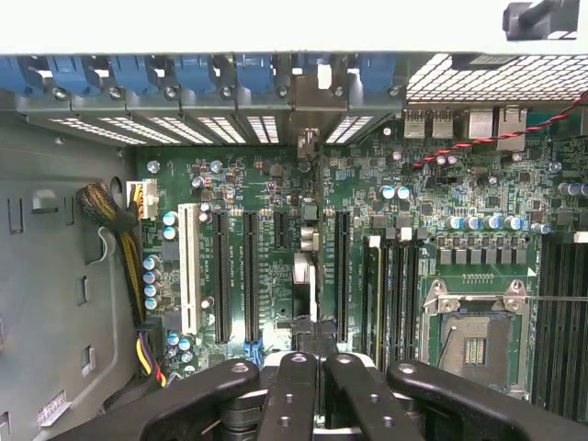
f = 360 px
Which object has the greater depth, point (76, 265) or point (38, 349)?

Point (76, 265).

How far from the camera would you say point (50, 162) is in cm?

About 16.1 cm.

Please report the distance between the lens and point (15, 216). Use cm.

About 14.1 cm.

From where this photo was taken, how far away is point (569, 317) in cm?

About 25.2 cm.

